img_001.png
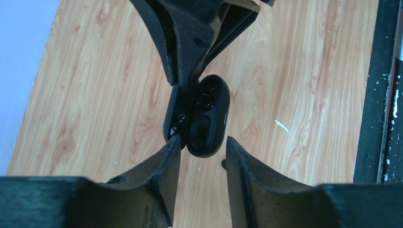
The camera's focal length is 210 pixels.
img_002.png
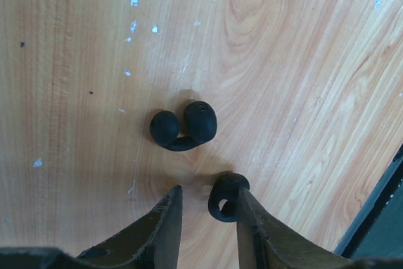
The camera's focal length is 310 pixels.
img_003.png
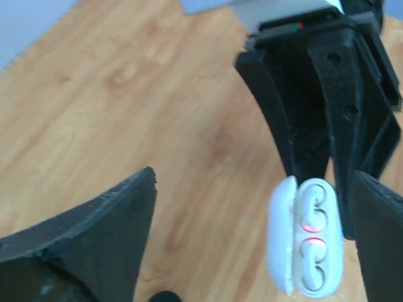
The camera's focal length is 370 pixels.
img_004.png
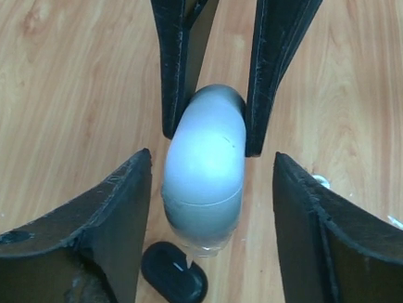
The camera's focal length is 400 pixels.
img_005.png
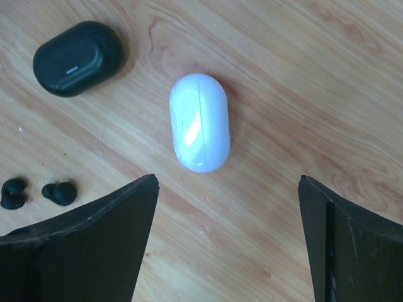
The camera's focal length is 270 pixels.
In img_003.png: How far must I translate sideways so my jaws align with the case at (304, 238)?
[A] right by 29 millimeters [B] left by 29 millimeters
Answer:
A
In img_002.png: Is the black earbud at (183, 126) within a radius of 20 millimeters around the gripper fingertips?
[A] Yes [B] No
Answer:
B
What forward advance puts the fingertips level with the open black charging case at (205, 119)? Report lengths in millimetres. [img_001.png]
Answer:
17 millimeters.
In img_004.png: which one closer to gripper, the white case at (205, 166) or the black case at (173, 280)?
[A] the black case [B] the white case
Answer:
B
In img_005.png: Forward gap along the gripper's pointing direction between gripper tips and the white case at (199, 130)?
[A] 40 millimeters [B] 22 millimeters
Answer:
A
